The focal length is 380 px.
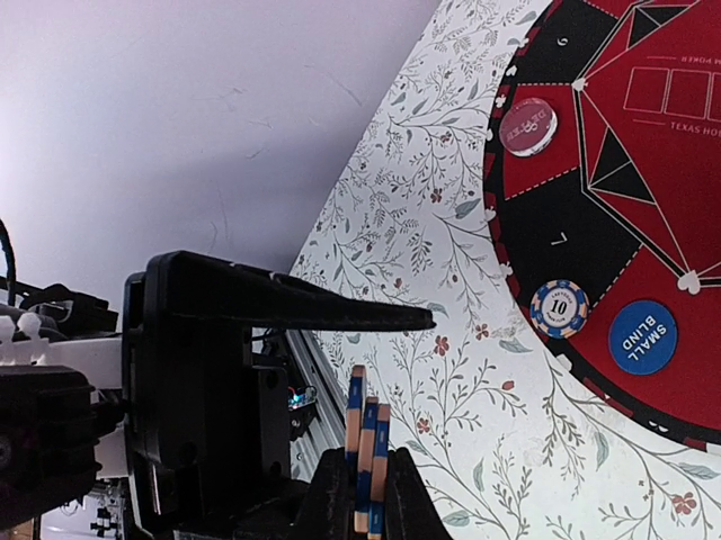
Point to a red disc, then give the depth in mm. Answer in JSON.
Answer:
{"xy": [527, 126], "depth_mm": 316}

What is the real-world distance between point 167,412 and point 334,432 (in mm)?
361

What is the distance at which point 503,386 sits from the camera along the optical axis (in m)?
0.280

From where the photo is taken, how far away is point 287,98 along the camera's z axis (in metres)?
0.568

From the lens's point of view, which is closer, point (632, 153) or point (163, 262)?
point (163, 262)

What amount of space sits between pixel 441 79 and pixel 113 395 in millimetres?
492

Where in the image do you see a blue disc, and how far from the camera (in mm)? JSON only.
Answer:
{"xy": [643, 336], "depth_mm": 199}

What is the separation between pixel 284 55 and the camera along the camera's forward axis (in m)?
0.529

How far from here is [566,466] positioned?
217 mm

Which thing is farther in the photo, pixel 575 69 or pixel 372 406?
pixel 575 69

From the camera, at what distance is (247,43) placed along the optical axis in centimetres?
49.7

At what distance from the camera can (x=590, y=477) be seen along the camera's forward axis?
0.199 m

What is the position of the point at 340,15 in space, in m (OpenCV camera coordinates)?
(-0.034, -0.406, 0.524)

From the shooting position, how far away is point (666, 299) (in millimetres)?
194

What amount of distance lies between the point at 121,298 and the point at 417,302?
1.820ft

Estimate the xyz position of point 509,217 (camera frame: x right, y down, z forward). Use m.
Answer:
(0.129, -0.044, 0.319)

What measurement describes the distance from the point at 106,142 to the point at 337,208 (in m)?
0.387

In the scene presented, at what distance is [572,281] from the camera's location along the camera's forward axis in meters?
0.256

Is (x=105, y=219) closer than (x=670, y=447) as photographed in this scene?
No
